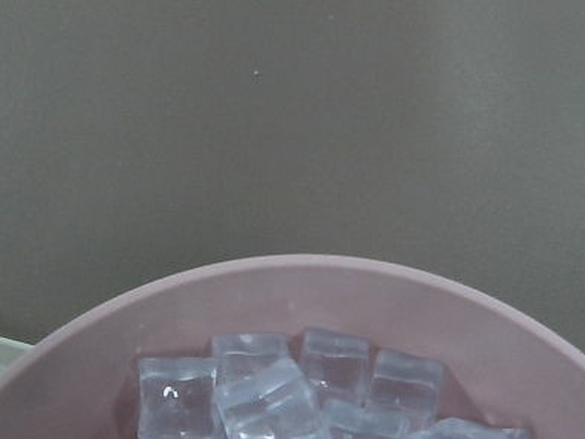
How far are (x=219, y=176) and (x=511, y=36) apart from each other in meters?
0.167

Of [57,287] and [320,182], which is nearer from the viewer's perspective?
[57,287]

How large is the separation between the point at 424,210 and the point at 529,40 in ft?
0.384

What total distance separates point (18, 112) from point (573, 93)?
0.869 feet

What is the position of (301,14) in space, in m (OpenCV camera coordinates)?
(0.005, -0.104, 0.364)

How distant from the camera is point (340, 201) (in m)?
0.308

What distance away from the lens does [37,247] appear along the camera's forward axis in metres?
0.294

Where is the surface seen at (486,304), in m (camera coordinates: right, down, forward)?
(0.049, 0.022, 0.175)

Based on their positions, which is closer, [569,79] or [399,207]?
[399,207]

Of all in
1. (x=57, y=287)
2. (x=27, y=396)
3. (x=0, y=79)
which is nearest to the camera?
(x=27, y=396)

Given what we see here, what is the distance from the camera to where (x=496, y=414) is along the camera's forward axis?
19.1 cm

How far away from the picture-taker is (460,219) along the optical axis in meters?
0.305

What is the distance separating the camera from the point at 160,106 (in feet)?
1.092

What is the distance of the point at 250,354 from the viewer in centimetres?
18.9

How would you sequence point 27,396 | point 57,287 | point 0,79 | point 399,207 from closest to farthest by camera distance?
point 27,396 < point 57,287 < point 399,207 < point 0,79

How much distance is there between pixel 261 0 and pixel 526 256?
188 mm

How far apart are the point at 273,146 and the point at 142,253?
0.256 feet

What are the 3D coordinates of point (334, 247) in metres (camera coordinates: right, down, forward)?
(0.018, 0.012, 0.296)

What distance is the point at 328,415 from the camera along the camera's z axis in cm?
18.4

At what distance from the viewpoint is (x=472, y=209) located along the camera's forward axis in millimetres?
308

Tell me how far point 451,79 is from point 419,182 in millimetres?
63

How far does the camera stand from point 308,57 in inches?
13.77

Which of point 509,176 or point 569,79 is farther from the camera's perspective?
point 569,79
